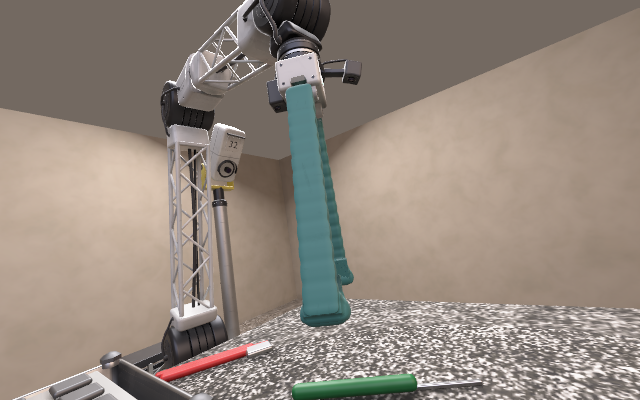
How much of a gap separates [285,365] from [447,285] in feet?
9.735

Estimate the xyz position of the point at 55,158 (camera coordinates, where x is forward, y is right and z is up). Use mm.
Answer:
(2293, -2368, 372)

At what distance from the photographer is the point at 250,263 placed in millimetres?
3679

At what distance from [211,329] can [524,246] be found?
288.8cm

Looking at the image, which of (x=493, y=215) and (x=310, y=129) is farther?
(x=493, y=215)

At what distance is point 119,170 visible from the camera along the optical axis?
8.711 feet

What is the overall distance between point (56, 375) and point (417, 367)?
9.960 ft

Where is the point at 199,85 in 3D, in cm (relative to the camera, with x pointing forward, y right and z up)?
(60.3, -28.4, 26.9)

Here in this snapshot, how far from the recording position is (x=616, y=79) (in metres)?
2.140

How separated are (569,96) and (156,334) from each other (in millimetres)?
4567

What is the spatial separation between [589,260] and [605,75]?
158.7cm

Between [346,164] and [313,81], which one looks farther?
[346,164]

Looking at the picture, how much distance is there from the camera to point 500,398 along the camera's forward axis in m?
0.281

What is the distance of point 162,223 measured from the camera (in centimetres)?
287.5

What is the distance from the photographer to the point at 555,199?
92.85 inches

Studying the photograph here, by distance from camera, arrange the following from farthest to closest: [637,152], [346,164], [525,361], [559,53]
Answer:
[346,164]
[559,53]
[637,152]
[525,361]

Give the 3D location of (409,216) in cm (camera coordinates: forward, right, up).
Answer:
(316.1, 110.5, -20.4)

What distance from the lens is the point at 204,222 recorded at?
10.702 ft

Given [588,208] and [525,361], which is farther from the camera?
[588,208]

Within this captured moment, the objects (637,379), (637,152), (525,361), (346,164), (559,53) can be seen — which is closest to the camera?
(637,379)

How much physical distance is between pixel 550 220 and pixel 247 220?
3.509 m

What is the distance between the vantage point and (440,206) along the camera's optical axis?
2949 mm

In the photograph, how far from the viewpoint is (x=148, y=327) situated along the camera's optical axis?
2.583 metres
